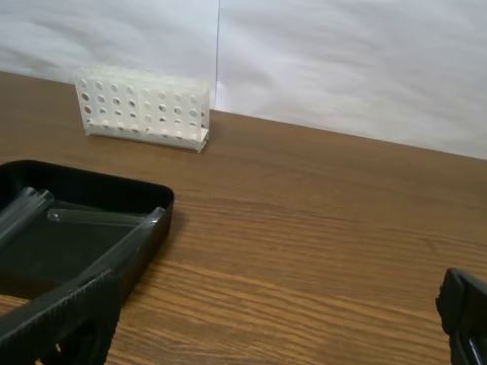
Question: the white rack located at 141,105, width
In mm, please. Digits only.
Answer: 99

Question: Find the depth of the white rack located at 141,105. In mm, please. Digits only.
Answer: 468

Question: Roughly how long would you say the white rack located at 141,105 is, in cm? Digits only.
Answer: 19.2

